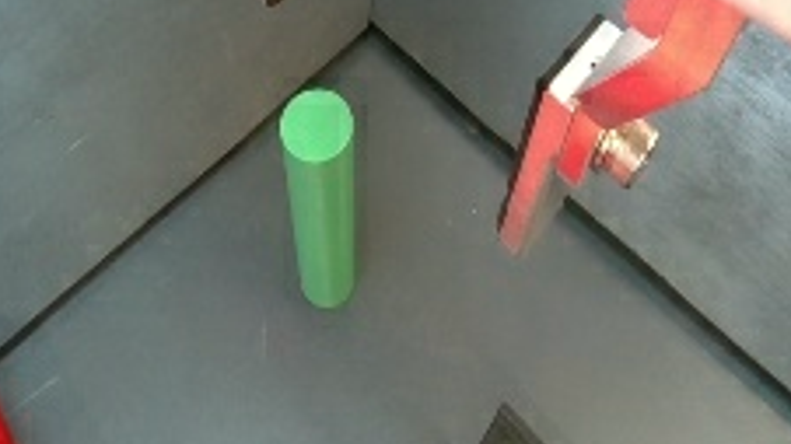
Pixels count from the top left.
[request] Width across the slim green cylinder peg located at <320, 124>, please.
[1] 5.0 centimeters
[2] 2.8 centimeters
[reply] 2
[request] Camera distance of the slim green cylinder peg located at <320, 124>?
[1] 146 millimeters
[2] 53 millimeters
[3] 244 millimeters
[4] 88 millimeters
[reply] 3
